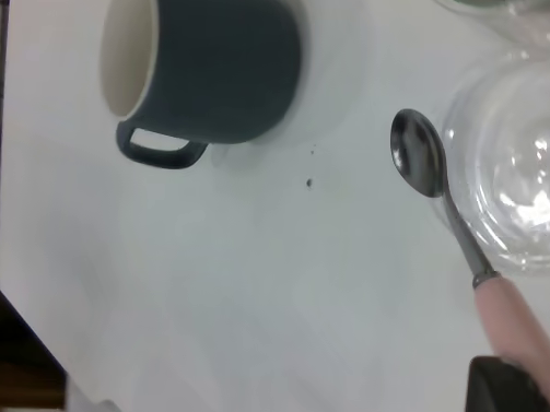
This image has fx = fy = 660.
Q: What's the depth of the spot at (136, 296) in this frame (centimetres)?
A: Somewhere near 55.5 centimetres.
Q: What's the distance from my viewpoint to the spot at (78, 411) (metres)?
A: Its depth is about 1.576 metres.
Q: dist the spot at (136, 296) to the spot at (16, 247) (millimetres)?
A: About 367 millimetres, straight-line.
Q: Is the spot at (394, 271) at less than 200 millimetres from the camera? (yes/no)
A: no
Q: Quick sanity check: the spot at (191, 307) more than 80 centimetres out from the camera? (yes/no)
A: no
